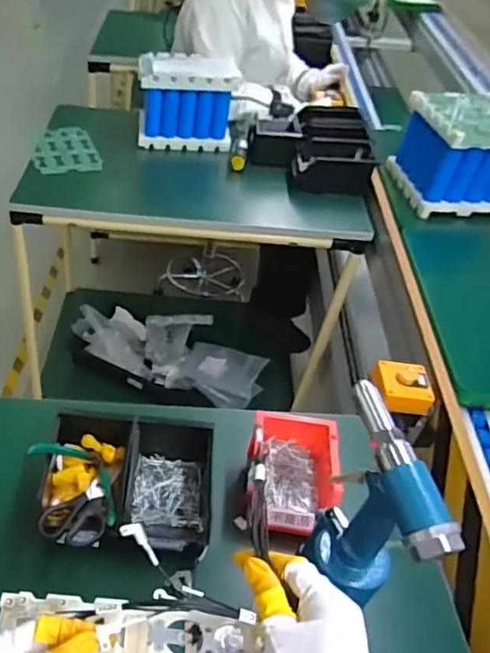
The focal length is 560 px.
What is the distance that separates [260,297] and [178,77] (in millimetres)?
916

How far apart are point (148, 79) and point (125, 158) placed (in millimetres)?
208

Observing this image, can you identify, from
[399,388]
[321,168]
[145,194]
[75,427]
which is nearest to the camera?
[75,427]

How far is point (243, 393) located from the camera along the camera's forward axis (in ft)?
6.096

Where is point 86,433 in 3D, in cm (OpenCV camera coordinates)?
(-21.7, 14.6, 74.1)

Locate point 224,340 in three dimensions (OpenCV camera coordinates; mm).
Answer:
(-99, 73, 2379)

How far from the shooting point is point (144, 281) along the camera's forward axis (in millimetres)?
2855

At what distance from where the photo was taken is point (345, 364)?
71.35 inches

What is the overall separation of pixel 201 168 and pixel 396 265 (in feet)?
2.277

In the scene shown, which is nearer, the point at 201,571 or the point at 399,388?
the point at 201,571

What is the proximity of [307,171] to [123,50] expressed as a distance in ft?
3.807

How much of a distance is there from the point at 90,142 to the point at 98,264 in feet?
4.076

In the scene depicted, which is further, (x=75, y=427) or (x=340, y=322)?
(x=340, y=322)

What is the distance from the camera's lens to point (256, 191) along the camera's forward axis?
176.7 centimetres

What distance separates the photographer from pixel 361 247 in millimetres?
1522

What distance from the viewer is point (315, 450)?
81.7 centimetres

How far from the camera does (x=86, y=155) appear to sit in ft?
5.315

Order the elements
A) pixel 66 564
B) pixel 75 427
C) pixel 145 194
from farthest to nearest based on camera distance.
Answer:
pixel 145 194, pixel 75 427, pixel 66 564

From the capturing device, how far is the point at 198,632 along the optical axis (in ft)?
1.464

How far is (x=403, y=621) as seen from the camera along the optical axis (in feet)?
2.436

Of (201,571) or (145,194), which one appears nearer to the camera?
(201,571)

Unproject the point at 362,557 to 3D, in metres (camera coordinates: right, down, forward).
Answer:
(0.118, 0.236, 0.570)

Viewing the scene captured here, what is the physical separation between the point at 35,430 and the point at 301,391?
104.3 cm
